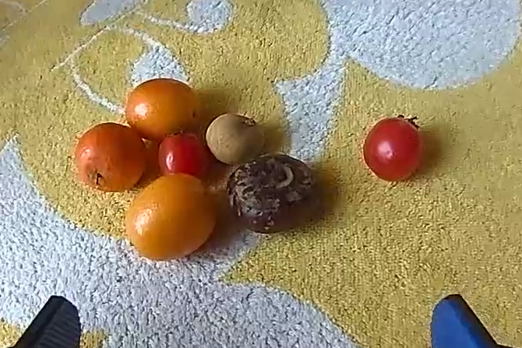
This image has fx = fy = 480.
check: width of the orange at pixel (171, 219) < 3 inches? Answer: yes
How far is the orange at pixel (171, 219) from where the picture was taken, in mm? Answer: 215
